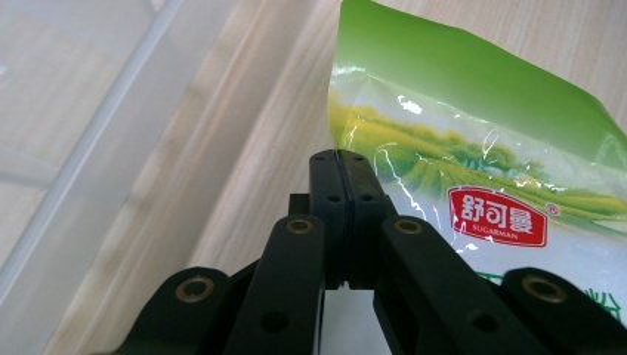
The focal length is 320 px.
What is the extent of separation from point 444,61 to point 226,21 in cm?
9.2

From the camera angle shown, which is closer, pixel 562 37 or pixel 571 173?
pixel 571 173

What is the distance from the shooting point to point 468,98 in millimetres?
115

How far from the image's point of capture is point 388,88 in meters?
0.12

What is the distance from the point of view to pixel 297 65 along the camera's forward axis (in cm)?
13.9

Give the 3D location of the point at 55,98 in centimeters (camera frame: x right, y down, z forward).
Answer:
(-10.0, -3.1, 12.3)

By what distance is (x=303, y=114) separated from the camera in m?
0.14

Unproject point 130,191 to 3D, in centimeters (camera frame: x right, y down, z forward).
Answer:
(-6.9, 0.5, 12.0)

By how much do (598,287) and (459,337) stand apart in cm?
8.4

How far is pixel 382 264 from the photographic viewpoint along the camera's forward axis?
0.08 meters

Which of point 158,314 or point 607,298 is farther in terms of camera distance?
point 607,298

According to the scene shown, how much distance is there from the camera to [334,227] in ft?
0.27

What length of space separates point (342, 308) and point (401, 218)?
6.1 centimetres

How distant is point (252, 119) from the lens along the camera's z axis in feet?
0.43

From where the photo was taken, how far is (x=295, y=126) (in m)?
0.13

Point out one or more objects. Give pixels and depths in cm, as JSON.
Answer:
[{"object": "bin", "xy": [89, 156], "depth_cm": 8.0}]

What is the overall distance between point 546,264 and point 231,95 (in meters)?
0.13

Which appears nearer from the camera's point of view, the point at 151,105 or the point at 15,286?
the point at 15,286
